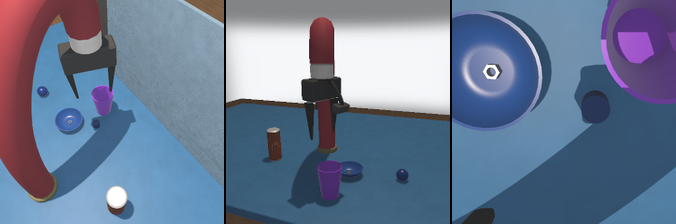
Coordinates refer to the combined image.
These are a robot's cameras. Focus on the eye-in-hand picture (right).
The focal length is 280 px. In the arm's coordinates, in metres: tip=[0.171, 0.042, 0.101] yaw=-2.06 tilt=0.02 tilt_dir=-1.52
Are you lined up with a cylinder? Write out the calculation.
Cylinder: at (595, 106)
Where the gripper would land: (604, 104)
Offset right in the picture ≈ -0.008 m
Offset up in the picture ≈ -0.003 m
Picture right, in the arm's axes = (cos(yaw), sin(yaw)) = (cos(-2.06), sin(-2.06)) = (-0.470, -0.883)
Picture up, in the arm's axes = (-sin(yaw), cos(yaw)) = (0.883, -0.470)
Move = offset right · picture right + offset up · picture up = -0.008 · (-0.470, -0.883) + (-0.003) · (0.883, -0.470) = (0.001, 0.008) m
Target = tip + move = (0.171, 0.042) + (0.001, 0.008) = (0.172, 0.050) m
Length of the move = √(0.001² + 0.008²) = 0.008 m
Lined up (within 0.02 m)? 0.008 < 0.02, so yes
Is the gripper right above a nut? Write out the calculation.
Nut: at (488, 74)
Where the gripper would land: (604, 104)
Offset right in the picture ≈ -0.104 m
Offset up in the picture ≈ 0.027 m
Picture right, in the arm's axes = (cos(yaw), sin(yaw)) = (cos(-2.06), sin(-2.06)) = (-0.470, -0.883)
Picture up, in the arm's axes = (-sin(yaw), cos(yaw)) = (0.883, -0.470)
Move = offset right · picture right + offset up · picture up = -0.104 · (-0.470, -0.883) + 0.027 · (0.883, -0.470) = (0.073, 0.079) m
Target = tip + move = (0.171, 0.042) + (0.073, 0.079) = (0.244, 0.121) m
Length of the move = √(0.073² + 0.079²) = 0.108 m
Lined up (within 0.02 m)? 0.108 ≥ 0.02, so no
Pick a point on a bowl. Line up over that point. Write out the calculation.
Bowl: at (465, 63)
Where the gripper would land: (604, 104)
Offset right in the picture ≈ -0.127 m
Offset up in the picture ≈ 0.038 m
Picture right, in the arm's axes = (cos(yaw), sin(yaw)) = (cos(-2.06), sin(-2.06)) = (-0.470, -0.883)
Picture up, in the arm's axes = (-sin(yaw), cos(yaw)) = (0.883, -0.470)
Move = offset right · picture right + offset up · picture up = -0.127 · (-0.470, -0.883) + 0.038 · (0.883, -0.470) = (0.093, 0.094) m
Target = tip + move = (0.171, 0.042) + (0.093, 0.094) = (0.264, 0.136) m
Length of the move = √(0.093² + 0.094²) = 0.132 m
Lined up before the move (within 0.02 m)? 0.132 ≥ 0.02, so no
